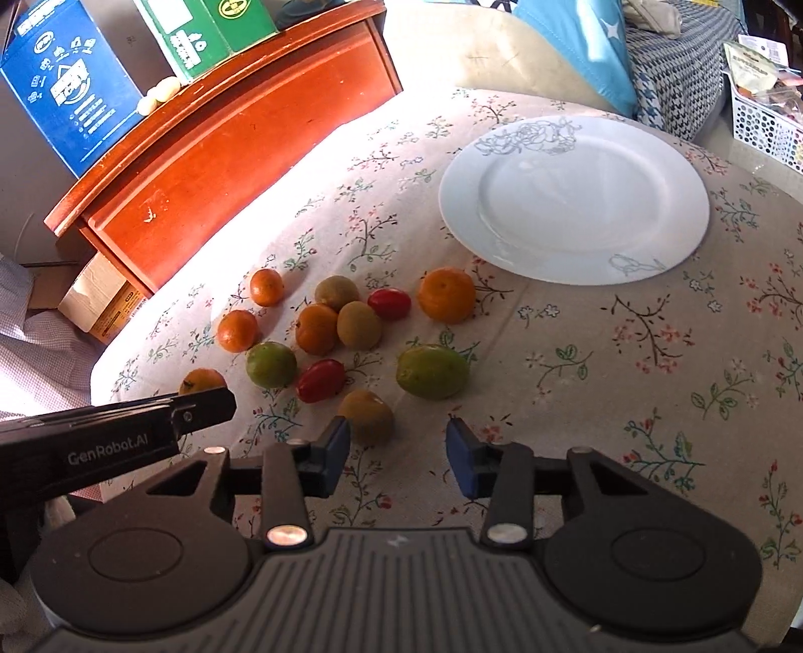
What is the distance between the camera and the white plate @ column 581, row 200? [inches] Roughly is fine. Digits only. 9
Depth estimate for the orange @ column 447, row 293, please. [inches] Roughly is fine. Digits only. 8
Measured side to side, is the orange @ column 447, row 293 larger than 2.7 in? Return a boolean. false
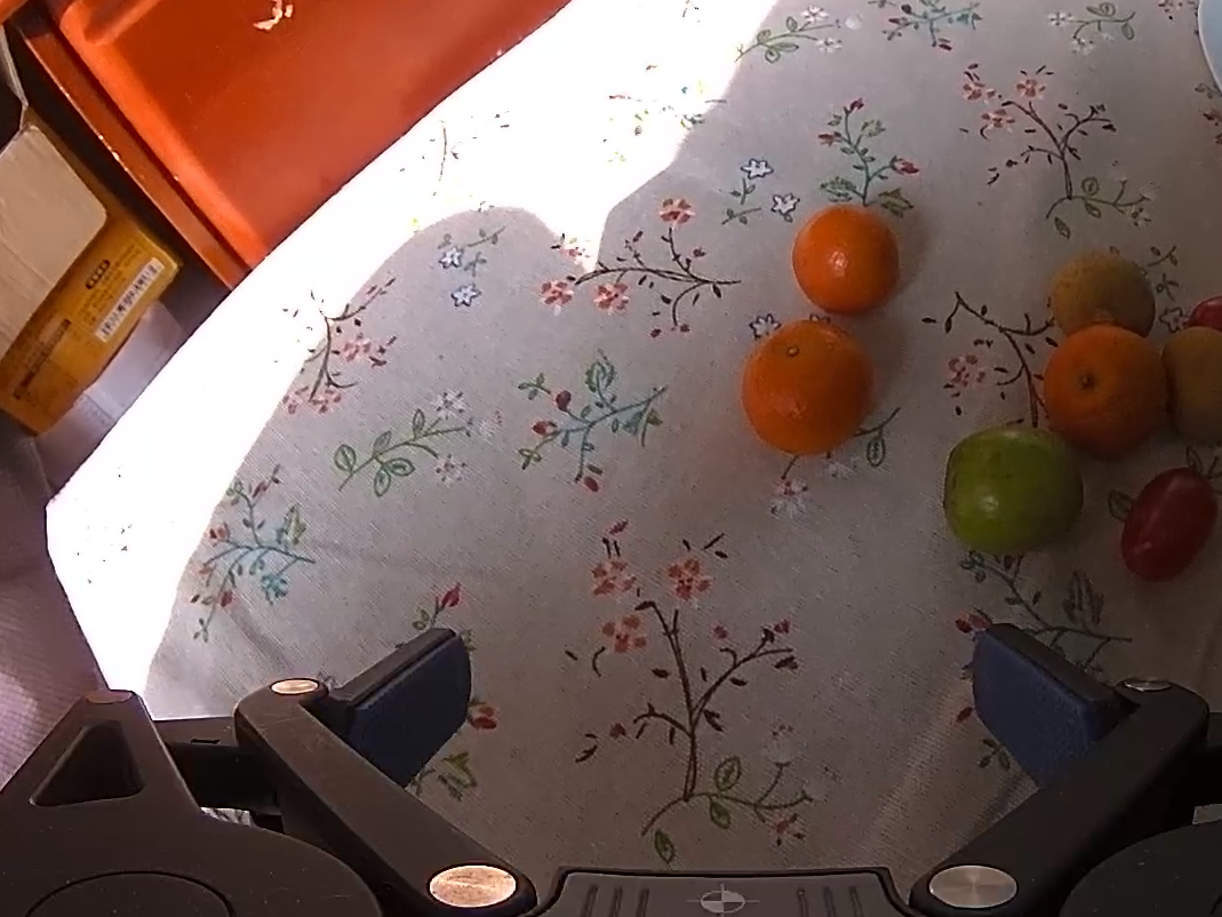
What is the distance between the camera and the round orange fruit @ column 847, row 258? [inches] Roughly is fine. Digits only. 9
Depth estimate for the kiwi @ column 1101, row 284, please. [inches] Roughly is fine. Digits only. 8
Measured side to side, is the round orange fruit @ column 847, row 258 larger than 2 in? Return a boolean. false
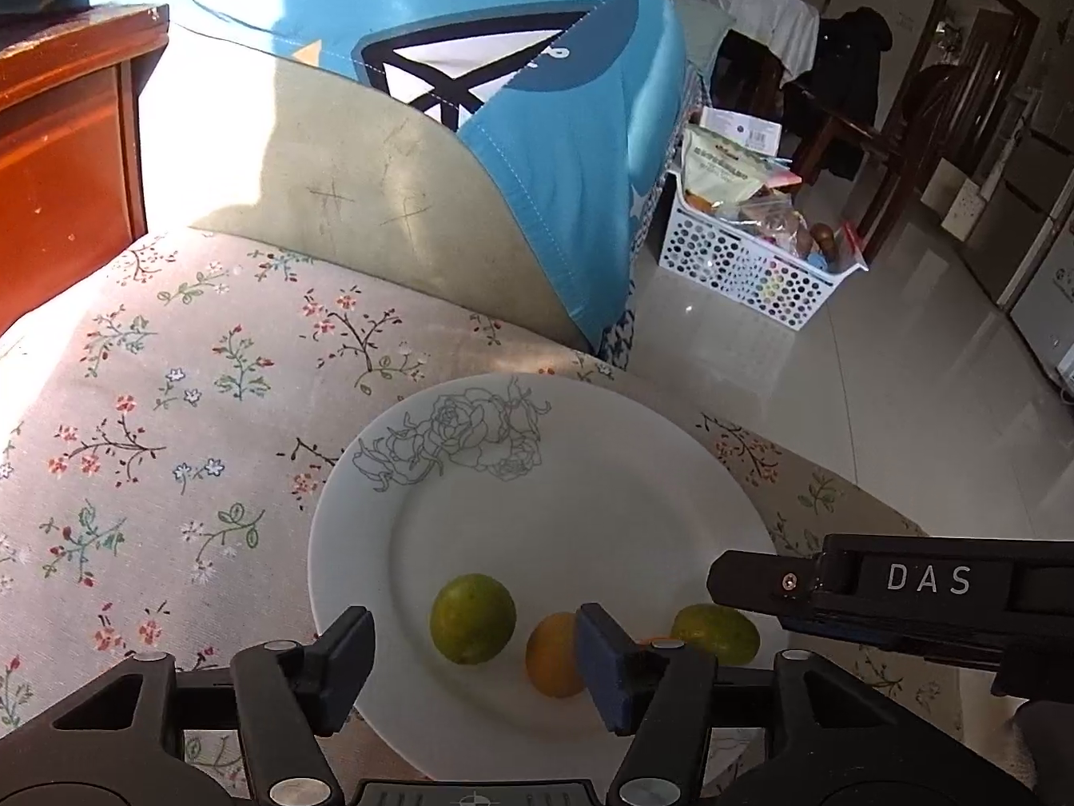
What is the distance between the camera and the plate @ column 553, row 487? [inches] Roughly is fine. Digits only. 11
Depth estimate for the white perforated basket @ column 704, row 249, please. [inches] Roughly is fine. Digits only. 42
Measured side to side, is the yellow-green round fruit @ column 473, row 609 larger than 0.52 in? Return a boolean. true
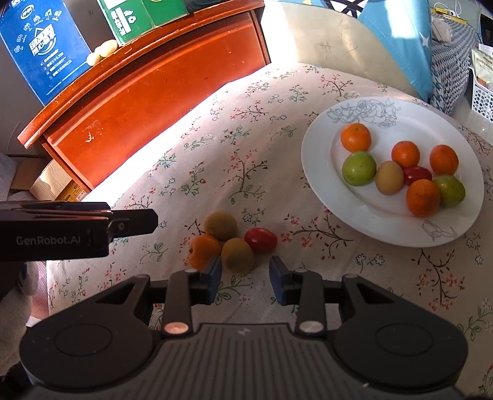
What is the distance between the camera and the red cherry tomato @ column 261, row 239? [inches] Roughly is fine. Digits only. 7
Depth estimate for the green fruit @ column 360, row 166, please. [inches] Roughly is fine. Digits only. 7
